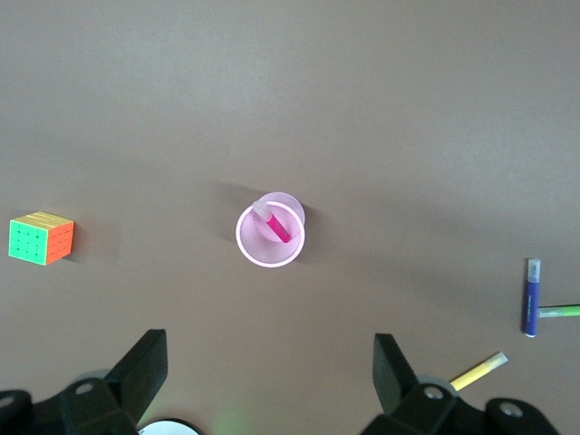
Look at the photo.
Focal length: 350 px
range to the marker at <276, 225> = 49 cm.
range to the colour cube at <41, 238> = 52 cm.
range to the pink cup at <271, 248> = 52 cm.
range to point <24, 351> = 64 cm.
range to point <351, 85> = 50 cm.
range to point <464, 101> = 49 cm.
